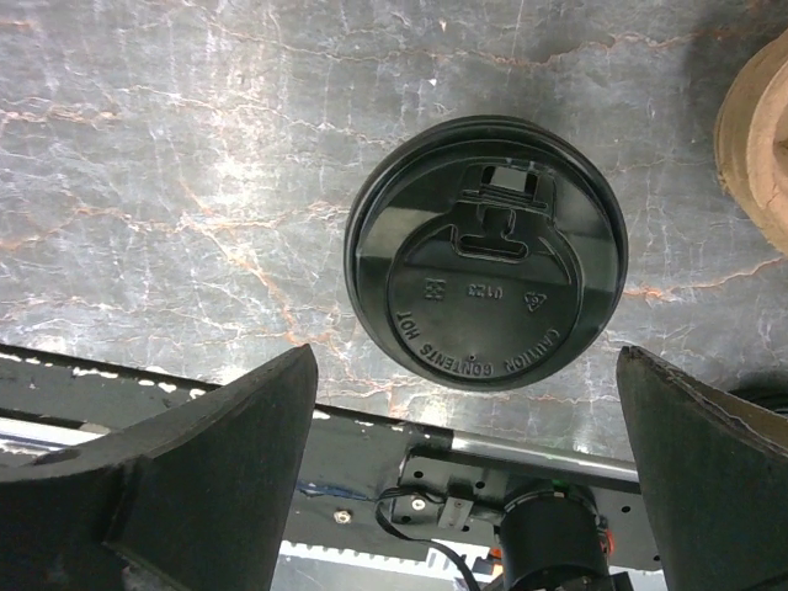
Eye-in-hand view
Quick sanity check: is the black lid closer than 20 millimetres to the end effector tips? -> no
